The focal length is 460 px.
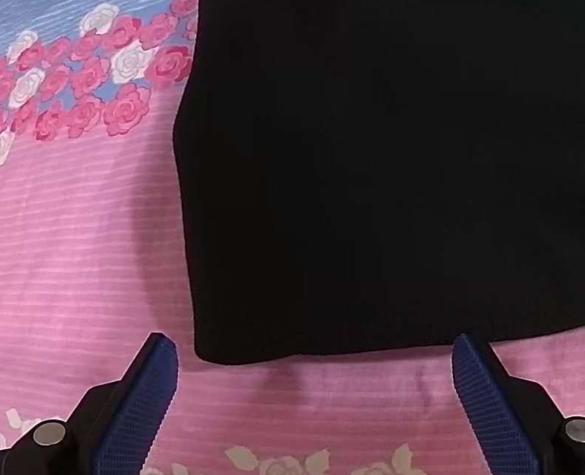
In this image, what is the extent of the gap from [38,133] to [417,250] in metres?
0.232

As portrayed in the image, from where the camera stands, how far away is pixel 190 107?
21.3 centimetres

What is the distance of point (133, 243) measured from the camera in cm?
20.5

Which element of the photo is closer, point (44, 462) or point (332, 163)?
point (44, 462)

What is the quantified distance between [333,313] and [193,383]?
2.51 inches

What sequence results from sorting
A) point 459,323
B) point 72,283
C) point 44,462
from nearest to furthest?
point 44,462
point 459,323
point 72,283

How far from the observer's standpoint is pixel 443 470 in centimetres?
14.2

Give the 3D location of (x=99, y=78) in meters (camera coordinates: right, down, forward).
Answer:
(-0.119, -0.095, 0.250)

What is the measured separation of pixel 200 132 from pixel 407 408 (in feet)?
0.485

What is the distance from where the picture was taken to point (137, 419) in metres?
0.094

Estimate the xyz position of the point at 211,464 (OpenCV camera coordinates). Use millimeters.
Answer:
(-33, 89, 163)

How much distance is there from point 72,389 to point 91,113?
5.97 inches

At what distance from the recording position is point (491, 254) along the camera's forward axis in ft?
0.519

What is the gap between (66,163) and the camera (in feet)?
0.764

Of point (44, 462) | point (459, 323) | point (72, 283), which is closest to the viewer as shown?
point (44, 462)

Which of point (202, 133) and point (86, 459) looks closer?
point (86, 459)

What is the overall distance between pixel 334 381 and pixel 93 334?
11.1 centimetres

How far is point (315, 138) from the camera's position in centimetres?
18.8

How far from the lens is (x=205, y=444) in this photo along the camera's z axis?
16.6 centimetres

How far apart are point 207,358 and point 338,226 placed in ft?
0.237

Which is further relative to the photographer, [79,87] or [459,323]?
[79,87]

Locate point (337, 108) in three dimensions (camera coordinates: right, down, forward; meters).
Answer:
(0.019, -0.055, 0.190)

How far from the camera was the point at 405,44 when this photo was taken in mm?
193
